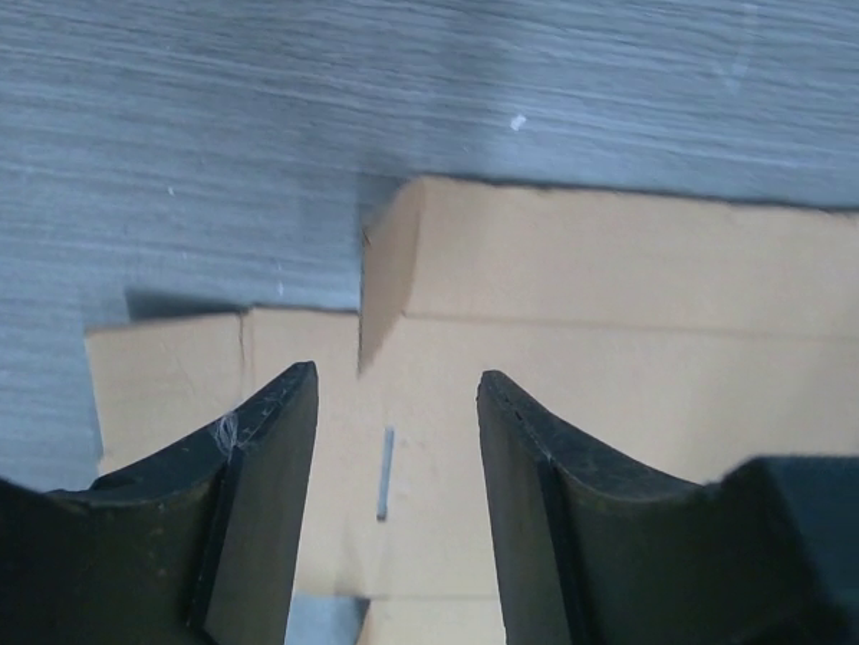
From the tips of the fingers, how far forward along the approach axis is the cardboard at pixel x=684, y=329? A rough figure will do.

0.07 m

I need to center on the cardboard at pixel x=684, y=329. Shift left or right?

right

